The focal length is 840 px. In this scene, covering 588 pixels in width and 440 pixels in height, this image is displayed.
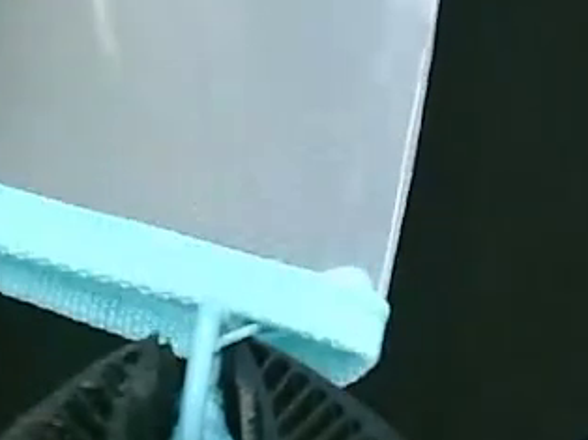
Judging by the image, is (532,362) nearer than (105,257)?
No

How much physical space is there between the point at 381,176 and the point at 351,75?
0.030m

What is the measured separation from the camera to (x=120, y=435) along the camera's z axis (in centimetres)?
10.8

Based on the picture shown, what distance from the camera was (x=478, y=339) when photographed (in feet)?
0.797

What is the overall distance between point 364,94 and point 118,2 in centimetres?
7.1

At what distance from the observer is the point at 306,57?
23.5 centimetres

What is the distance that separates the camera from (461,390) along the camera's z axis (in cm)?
24.1

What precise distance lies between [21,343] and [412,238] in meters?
0.110

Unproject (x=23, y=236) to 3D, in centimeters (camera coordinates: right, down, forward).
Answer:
(-4.7, 0.3, 14.5)

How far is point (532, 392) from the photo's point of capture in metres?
0.246

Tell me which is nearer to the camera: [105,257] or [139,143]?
[105,257]

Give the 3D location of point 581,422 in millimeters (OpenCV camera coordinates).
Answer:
(85, 60, 249)

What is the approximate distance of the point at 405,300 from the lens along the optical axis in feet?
0.781

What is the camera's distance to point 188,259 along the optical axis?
0.480 ft

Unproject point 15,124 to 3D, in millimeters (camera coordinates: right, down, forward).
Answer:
(-70, -24, 215)

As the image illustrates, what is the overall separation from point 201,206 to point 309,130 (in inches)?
1.49

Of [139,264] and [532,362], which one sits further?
[532,362]

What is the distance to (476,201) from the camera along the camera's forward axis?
24.6 centimetres

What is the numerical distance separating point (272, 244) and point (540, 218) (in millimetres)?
84

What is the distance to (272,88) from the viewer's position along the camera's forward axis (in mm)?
230

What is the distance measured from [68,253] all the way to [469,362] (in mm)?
137
